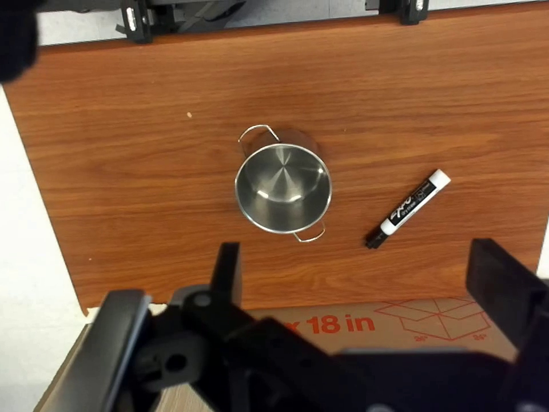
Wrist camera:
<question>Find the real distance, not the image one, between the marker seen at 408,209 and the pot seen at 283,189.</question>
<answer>Approximately 0.148 m.</answer>
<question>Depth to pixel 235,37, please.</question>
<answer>Approximately 0.415 m.</answer>
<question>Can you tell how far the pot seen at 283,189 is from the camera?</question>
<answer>Approximately 0.477 m.</answer>
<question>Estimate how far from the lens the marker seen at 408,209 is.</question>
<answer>Approximately 0.487 m.</answer>
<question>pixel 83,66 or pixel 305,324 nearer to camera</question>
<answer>Pixel 83,66.</answer>
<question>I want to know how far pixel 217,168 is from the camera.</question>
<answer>Approximately 0.476 m.</answer>
